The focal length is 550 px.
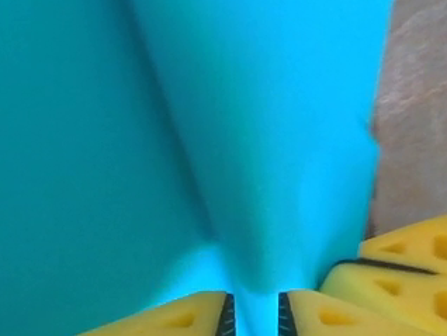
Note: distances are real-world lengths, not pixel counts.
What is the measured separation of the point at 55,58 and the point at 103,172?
1.9 cm

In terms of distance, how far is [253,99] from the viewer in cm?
9.0

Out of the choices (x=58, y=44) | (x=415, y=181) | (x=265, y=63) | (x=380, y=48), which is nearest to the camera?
(x=58, y=44)

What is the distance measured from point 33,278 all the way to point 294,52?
56 millimetres

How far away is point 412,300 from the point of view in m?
0.12

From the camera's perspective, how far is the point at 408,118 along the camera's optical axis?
137mm

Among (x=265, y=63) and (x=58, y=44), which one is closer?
(x=58, y=44)

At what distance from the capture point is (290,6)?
0.09 meters

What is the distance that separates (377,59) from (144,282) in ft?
0.22

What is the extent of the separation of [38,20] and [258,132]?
0.04 metres

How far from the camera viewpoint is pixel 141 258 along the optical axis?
3.73 inches

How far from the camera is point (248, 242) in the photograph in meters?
0.10

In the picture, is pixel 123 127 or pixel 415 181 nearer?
pixel 123 127

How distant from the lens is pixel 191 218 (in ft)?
0.32

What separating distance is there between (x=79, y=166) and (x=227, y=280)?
0.04m

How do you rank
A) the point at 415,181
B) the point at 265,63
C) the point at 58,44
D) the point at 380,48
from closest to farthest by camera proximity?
the point at 58,44 < the point at 265,63 < the point at 380,48 < the point at 415,181

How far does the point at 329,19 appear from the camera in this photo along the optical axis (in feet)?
0.33

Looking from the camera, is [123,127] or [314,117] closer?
[123,127]

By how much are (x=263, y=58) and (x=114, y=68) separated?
26 mm

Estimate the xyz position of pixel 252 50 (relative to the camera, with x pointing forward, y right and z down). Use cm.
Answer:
(8.7, 0.5, -1.9)

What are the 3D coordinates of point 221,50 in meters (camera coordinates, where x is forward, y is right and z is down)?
(0.082, 0.000, -0.018)

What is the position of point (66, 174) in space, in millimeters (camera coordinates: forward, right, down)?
(79, -22, 1)

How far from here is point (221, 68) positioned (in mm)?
83
